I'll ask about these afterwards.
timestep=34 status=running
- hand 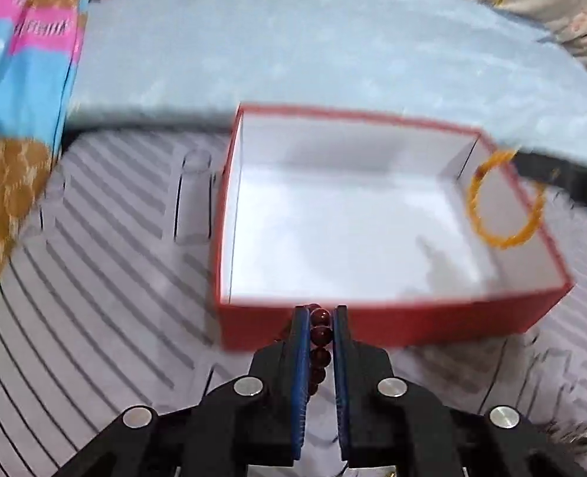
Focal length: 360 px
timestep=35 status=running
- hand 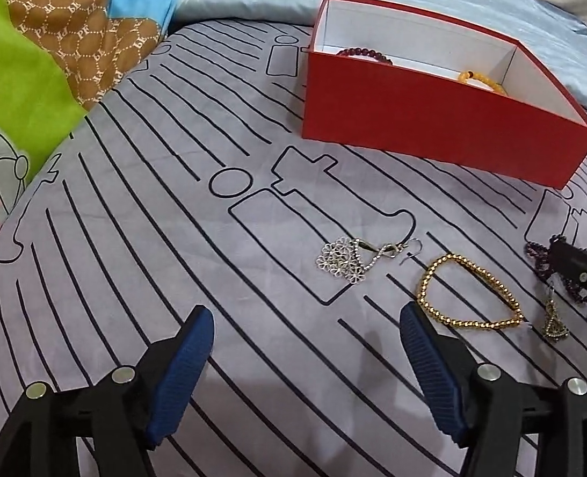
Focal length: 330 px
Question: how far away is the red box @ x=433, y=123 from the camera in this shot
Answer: The picture puts the red box @ x=433, y=123 at a depth of 7.6 inches.

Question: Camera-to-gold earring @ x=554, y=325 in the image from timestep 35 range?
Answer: The camera's distance to the gold earring @ x=554, y=325 in the image from timestep 35 comes out to 5.8 inches.

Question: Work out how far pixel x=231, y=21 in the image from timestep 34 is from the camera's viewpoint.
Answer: The estimated depth of pixel x=231, y=21 in the image from timestep 34 from the camera is 19.3 inches.

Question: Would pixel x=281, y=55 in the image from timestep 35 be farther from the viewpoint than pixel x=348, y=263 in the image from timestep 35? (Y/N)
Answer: Y

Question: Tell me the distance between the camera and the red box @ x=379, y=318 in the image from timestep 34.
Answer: The z-distance from the camera to the red box @ x=379, y=318 in the image from timestep 34 is 7.3 inches.

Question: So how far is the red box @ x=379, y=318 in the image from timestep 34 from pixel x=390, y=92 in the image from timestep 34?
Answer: The segment joining the red box @ x=379, y=318 in the image from timestep 34 and pixel x=390, y=92 in the image from timestep 34 has a length of 12.0 inches.

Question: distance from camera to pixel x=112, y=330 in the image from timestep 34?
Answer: The z-distance from the camera to pixel x=112, y=330 in the image from timestep 34 is 8.4 inches.

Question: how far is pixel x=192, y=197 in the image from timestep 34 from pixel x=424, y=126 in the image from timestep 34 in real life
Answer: The actual distance between pixel x=424, y=126 in the image from timestep 34 and pixel x=192, y=197 in the image from timestep 34 is close to 8.5 inches.

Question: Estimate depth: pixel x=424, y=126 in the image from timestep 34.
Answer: Pixel x=424, y=126 in the image from timestep 34 is at a depth of 11.9 inches.

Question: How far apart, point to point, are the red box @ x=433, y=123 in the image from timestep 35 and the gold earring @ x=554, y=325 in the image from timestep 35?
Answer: Going straight from the red box @ x=433, y=123 in the image from timestep 35 to the gold earring @ x=554, y=325 in the image from timestep 35 covers 5.9 inches.

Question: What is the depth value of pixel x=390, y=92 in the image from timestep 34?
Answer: The distance from the camera to pixel x=390, y=92 in the image from timestep 34 is 15.4 inches.

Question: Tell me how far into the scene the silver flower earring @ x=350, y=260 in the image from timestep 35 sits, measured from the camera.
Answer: The distance from the camera to the silver flower earring @ x=350, y=260 in the image from timestep 35 is 6.7 inches.

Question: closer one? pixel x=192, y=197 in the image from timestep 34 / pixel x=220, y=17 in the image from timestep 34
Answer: Looking at pixel x=192, y=197 in the image from timestep 34 and pixel x=220, y=17 in the image from timestep 34, the camera sits closer to pixel x=192, y=197 in the image from timestep 34.

